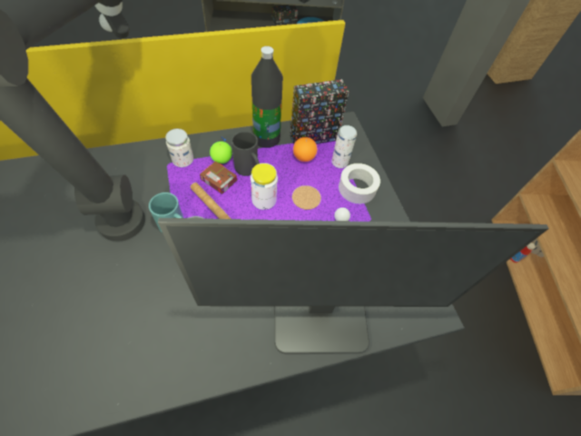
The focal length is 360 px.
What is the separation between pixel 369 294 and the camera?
0.737 meters

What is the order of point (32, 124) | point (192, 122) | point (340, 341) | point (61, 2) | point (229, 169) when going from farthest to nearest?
point (192, 122)
point (229, 169)
point (340, 341)
point (61, 2)
point (32, 124)

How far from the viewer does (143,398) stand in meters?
0.757

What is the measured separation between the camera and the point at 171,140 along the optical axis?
1014 millimetres

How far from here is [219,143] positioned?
1074mm

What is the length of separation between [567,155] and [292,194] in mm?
1297

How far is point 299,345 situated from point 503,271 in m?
1.469

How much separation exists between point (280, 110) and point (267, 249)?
61.6 centimetres

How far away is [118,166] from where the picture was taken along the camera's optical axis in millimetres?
1082

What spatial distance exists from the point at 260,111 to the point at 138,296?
1.944ft

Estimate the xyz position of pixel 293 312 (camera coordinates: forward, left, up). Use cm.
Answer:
(86.5, -0.8, -22.5)

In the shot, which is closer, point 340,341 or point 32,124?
point 32,124

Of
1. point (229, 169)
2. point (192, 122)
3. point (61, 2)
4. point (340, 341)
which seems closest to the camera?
point (61, 2)

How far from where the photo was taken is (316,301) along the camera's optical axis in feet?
2.505

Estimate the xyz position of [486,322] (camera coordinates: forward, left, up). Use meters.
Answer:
(1.687, -0.915, -0.486)

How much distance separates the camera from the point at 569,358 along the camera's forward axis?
1606 millimetres

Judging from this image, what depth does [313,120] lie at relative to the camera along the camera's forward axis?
108.3 centimetres

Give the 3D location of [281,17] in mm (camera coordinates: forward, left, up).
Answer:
(1902, 45, 1056)

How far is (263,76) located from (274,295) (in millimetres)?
573

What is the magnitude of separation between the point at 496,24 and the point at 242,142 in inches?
62.63

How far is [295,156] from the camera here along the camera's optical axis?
111.4 cm

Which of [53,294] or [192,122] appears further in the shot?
[192,122]
